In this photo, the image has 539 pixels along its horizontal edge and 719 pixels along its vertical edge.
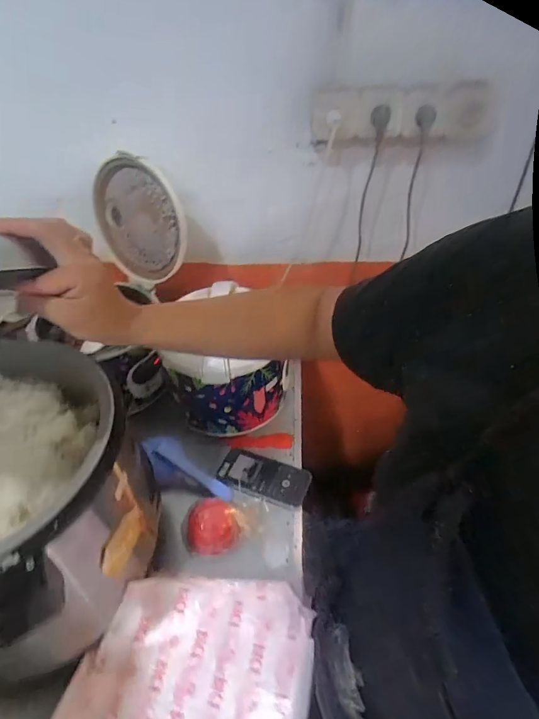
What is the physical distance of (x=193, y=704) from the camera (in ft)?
1.845

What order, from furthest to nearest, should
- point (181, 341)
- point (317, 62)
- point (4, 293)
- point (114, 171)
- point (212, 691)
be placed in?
point (114, 171) → point (317, 62) → point (212, 691) → point (181, 341) → point (4, 293)

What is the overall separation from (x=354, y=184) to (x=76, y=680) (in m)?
0.966

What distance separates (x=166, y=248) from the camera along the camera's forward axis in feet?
2.934

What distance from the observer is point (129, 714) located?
56.3 cm

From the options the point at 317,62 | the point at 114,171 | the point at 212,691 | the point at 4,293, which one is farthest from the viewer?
the point at 114,171

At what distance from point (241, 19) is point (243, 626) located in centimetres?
80.9

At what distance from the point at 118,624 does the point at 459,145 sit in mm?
1021

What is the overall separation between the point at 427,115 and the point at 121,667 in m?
1.041

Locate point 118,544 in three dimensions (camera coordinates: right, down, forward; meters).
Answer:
(-0.195, 0.239, 0.559)

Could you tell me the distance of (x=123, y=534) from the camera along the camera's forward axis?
0.562 metres

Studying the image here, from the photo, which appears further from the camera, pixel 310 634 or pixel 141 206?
pixel 141 206

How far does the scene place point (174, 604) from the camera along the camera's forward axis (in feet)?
2.095

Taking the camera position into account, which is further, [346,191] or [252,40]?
[346,191]

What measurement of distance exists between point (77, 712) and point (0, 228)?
1.944ft

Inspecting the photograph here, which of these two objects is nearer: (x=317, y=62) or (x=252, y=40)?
(x=252, y=40)

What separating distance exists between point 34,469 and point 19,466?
0.73 inches

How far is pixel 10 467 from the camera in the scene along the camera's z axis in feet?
1.736

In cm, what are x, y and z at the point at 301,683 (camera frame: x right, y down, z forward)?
(4.1, 42.1, 56.4)

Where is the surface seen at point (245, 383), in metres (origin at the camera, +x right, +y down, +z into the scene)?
(-0.044, 0.043, 0.785)

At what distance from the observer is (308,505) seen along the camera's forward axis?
775mm

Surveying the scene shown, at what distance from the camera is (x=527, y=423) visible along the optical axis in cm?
40.9

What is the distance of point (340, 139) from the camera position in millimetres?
855
